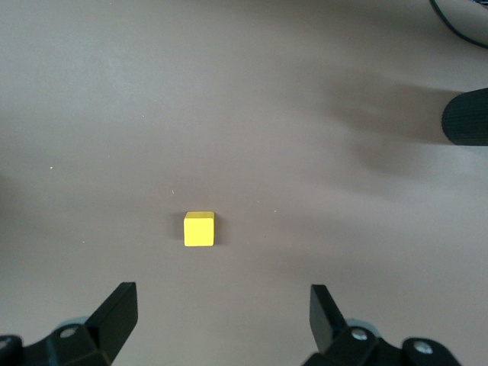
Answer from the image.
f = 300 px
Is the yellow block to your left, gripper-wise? Yep
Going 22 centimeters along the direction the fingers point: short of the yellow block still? Yep
